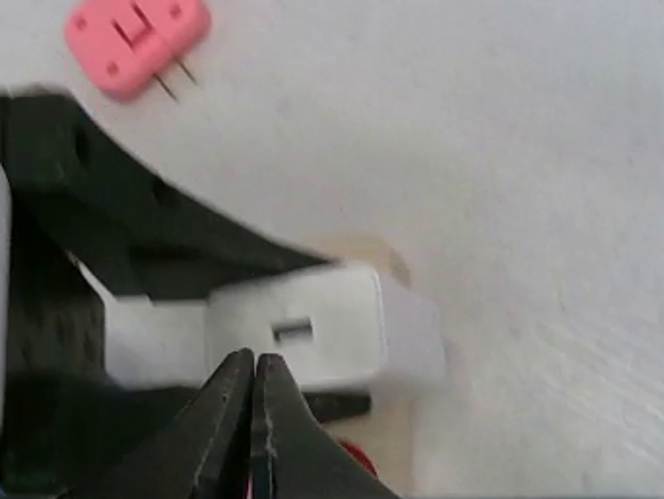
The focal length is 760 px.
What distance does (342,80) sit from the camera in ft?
1.108

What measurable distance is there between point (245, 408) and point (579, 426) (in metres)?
0.191

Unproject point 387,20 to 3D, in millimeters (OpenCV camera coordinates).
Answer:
(24, -100, 339)

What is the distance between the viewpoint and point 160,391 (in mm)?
169

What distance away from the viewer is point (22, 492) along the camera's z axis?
0.129 meters

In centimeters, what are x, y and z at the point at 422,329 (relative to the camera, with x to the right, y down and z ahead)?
(2.6, 2.3, 22.0)

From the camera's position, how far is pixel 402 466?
27.5cm

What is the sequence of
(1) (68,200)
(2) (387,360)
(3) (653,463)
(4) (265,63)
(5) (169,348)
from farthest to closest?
(4) (265,63)
(5) (169,348)
(3) (653,463)
(2) (387,360)
(1) (68,200)

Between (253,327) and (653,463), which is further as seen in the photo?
(653,463)

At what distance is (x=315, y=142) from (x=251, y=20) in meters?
0.074

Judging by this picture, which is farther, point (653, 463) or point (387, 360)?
point (653, 463)

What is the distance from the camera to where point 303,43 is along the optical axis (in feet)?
1.146

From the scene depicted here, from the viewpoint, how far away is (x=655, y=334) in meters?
0.273

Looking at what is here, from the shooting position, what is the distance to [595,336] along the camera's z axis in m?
0.278

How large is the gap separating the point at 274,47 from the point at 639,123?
0.160 metres

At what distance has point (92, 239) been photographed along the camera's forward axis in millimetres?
175

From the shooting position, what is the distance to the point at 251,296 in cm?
21.3

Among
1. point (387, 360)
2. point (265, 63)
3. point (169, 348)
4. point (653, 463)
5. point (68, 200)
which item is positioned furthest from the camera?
point (265, 63)

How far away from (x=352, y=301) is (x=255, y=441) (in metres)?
0.106

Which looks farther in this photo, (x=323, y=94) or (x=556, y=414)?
(x=323, y=94)

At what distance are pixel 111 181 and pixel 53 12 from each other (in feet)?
0.929

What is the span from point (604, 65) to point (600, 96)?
13mm

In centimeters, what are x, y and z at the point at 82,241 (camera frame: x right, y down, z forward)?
(-5.9, -0.2, 17.5)
